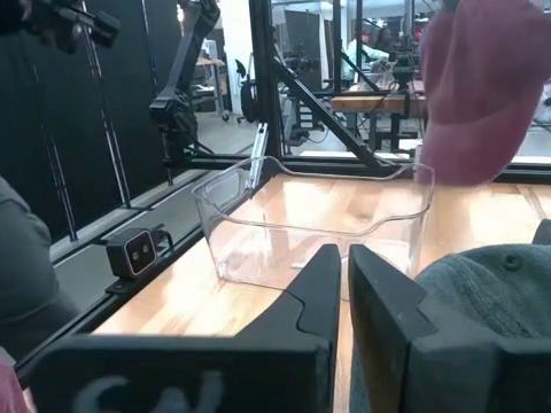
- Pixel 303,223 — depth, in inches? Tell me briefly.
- Roughly 23.7 inches.
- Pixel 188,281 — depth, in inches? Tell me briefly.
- Roughly 18.1 inches.
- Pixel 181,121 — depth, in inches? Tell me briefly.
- Roughly 33.7 inches.
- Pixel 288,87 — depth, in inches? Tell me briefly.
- Roughly 30.5 inches.
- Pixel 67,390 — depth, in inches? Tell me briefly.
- Roughly 1.4 inches.
